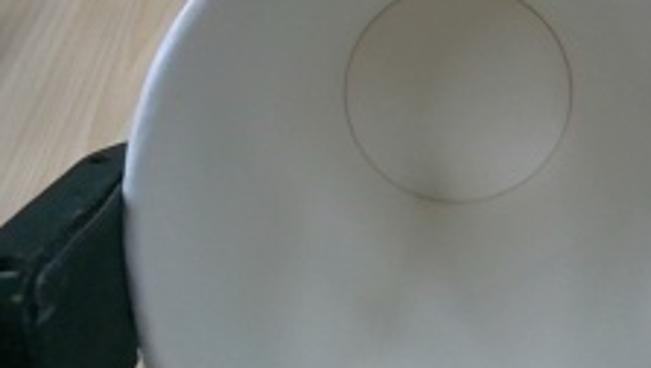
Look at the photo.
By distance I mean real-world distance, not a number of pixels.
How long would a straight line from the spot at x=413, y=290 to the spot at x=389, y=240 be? ~1.4 cm
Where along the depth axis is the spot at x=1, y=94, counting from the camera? ~29.5 cm
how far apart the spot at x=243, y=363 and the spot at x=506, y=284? ~4.8 cm
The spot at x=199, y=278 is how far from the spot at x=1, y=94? ~25.0 cm
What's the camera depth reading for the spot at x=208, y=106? ~8.3 cm
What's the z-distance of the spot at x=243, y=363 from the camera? ~8.8 cm
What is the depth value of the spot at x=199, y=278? ~8.7 cm
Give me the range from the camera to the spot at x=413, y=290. ~11.6 cm
